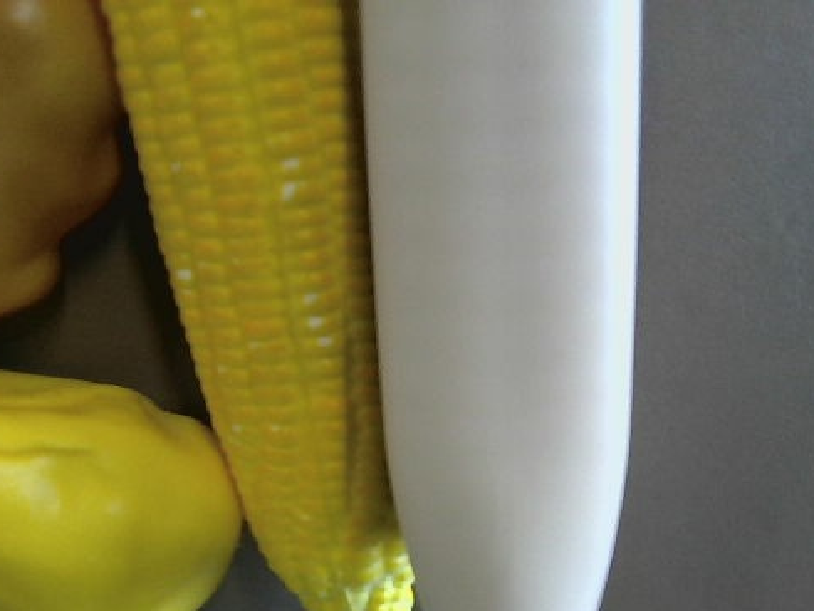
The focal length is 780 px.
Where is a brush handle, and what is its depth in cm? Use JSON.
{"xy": [502, 101], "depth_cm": 9.5}
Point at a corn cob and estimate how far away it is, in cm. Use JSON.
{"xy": [240, 88], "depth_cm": 11.1}
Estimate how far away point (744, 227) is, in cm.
18.3
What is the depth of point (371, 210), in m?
0.11
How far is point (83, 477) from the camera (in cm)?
14.1
